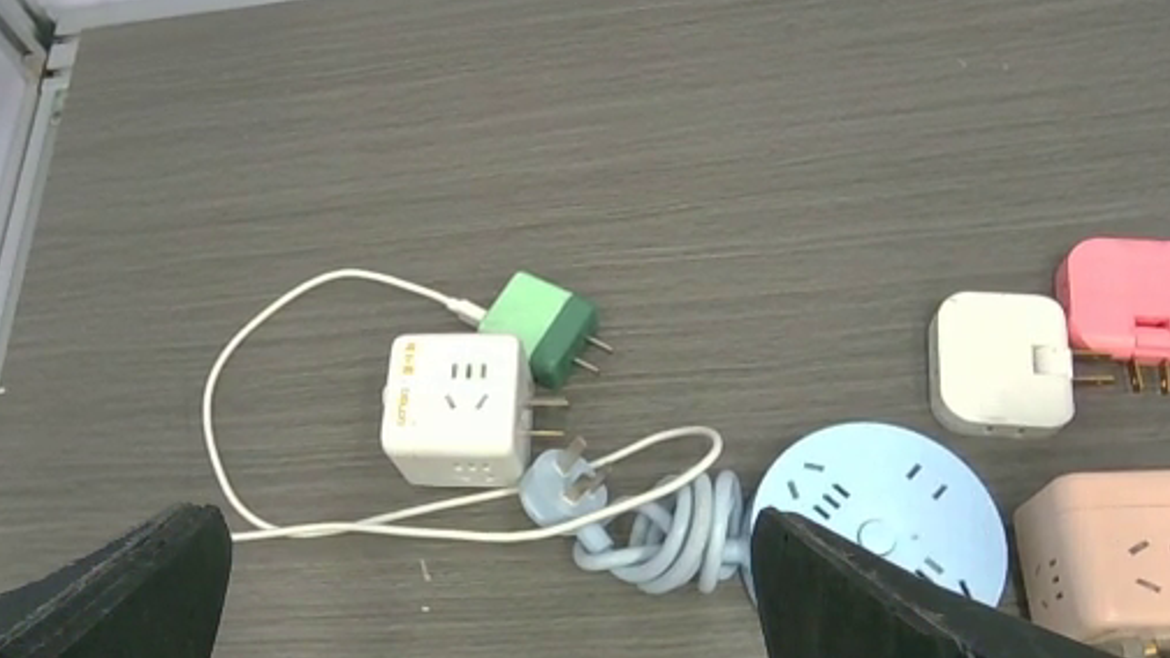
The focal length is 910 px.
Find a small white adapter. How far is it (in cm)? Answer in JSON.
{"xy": [999, 344], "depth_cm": 39.9}
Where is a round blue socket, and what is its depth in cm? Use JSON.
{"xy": [874, 483], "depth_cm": 37.1}
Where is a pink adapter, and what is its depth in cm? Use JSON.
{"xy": [1147, 302], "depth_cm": 39.6}
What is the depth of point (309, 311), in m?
0.48
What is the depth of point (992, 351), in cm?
39.8
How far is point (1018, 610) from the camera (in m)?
0.37
